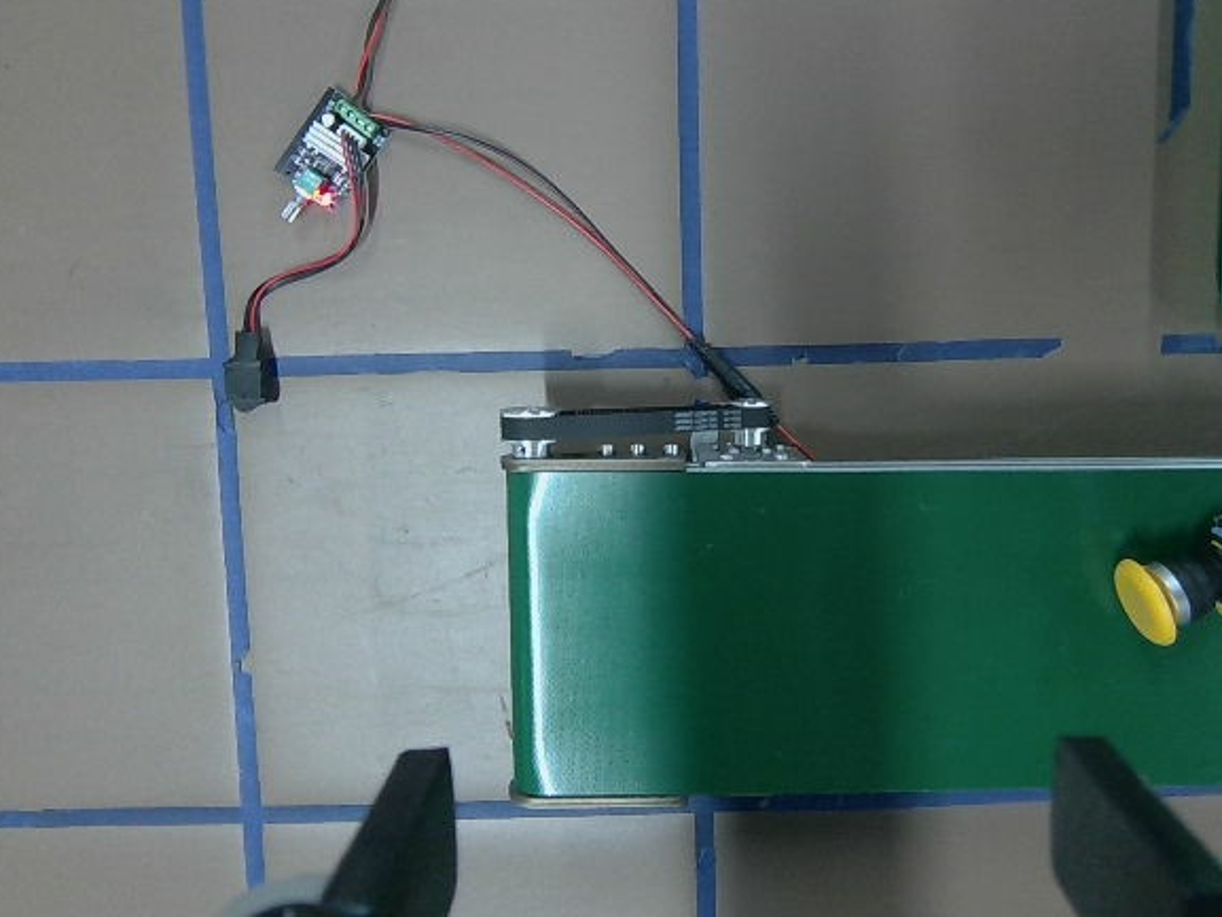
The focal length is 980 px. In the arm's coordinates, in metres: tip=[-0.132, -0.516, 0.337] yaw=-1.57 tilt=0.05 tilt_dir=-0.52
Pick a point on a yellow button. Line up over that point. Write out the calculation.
Yellow button: at (1144, 600)
Going straight down, the gripper lands at: (688, 498)
Error right in the image ≈ 0.198 m
Error up in the image ≈ -0.048 m
Image right, in the arm's axes = (cos(yaw), sin(yaw)) = (cos(-1.57), sin(-1.57)) = (0.001, -1.000)
Image up, in the arm's axes = (-sin(yaw), cos(yaw)) = (1.000, 0.001)
Move = error right × image right + error up × image up = 0.198 × (0.001, -1.000) + (-0.048) × (1.000, 0.001) = (-0.048, -0.198) m
Target = tip + move = (-0.132, -0.516) + (-0.048, -0.198) = (-0.180, -0.714) m
Length of the move = √((-0.048)² + (-0.198)²) = 0.204 m
Lined up before moving (within 0.02 m)? 0.204 ≥ 0.02, so no
